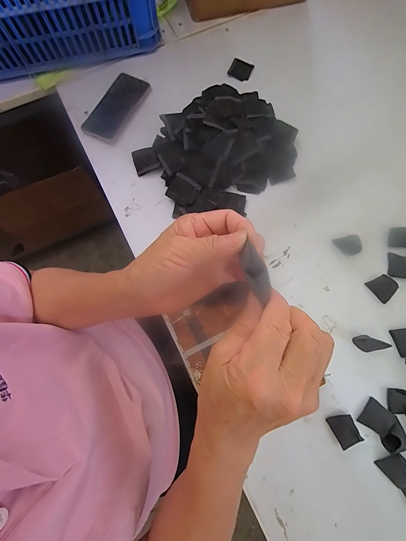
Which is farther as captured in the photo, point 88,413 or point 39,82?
point 39,82

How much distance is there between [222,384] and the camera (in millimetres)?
146

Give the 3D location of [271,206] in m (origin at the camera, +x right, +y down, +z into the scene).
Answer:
(0.130, -0.122, 0.453)

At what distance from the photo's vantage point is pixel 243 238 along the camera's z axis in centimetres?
17.3

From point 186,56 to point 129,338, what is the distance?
628mm

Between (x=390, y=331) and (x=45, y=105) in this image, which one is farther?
(x=45, y=105)

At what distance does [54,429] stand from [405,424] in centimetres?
47.9

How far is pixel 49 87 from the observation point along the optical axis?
539mm

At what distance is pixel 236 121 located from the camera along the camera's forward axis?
1.406 ft

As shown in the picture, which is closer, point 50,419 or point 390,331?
point 50,419

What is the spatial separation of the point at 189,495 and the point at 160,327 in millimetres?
249

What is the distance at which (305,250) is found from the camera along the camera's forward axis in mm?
434

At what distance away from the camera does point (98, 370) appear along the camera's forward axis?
0.964 ft

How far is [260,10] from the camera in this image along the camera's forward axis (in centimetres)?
57.0

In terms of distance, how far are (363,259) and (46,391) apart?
49.2 centimetres

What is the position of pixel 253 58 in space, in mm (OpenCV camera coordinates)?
(115, -480, 539)

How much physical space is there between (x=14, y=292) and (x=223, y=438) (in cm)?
25.1

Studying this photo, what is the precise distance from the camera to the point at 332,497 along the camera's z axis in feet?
1.131

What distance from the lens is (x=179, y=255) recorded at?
175mm

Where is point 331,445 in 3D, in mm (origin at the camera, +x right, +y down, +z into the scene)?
(193, 262, 357)

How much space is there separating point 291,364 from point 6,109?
76.7cm

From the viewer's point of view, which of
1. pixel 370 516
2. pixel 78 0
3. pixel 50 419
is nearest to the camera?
pixel 50 419

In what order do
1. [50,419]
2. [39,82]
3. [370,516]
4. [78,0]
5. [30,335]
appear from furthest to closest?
[39,82], [78,0], [370,516], [30,335], [50,419]
